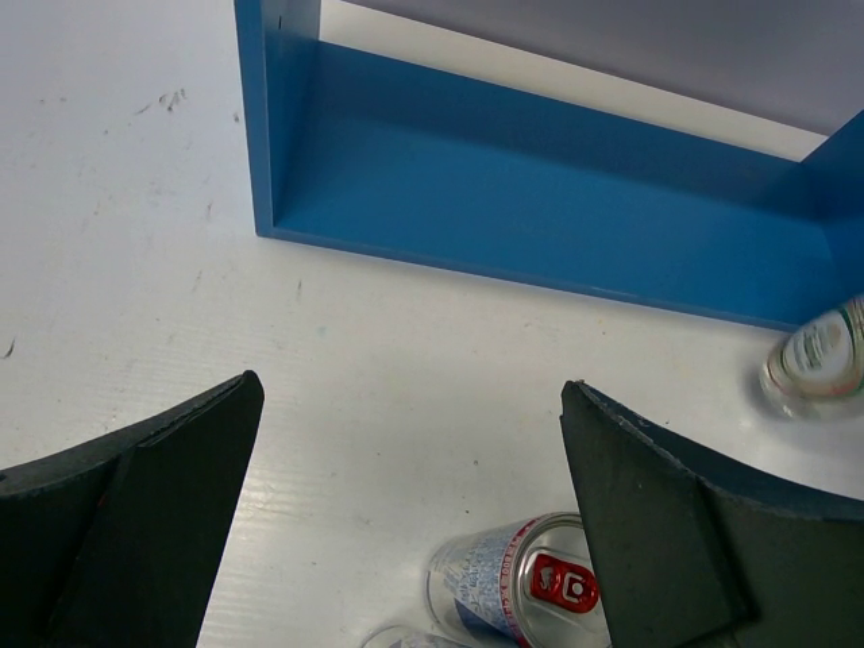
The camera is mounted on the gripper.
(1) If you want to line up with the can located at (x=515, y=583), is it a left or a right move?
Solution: Right.
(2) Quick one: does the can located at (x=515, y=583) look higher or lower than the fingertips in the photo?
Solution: Lower.
